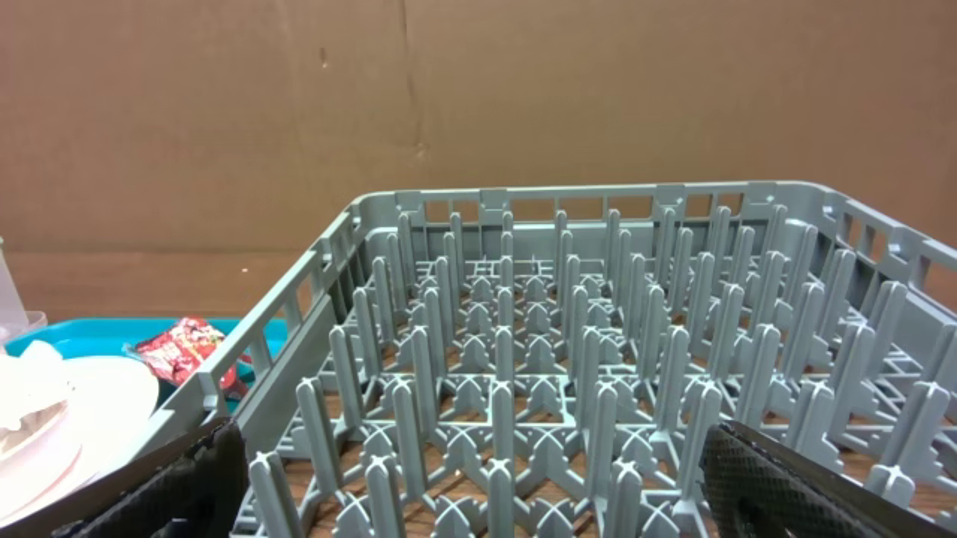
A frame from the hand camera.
Q1. What's the approach distance from the fingertips to the shiny red snack wrapper at x=174, y=351? Answer in a sentence.
A1. Projected onto the approach axis, the distance from the fingertips to the shiny red snack wrapper at x=174, y=351 comes to 27 cm.

Q2. left or right of the gripper, the white plate at x=114, y=383? Answer in a sentence.
A2. The side of the gripper that the white plate at x=114, y=383 is on is the left.

Q3. How much do the fingers need to go left or right to get in line with the shiny red snack wrapper at x=174, y=351? Answer in a sentence.
A3. The sideways correction needed to align the end effector with the shiny red snack wrapper at x=174, y=351 is 26 cm left.

Q4. Ignoring left-right and up-down, how far ahead of the fingers along the gripper's axis is the white plate at x=114, y=383? Answer in a sentence.
A4. The axial distance from the jaws to the white plate at x=114, y=383 is 23 cm.

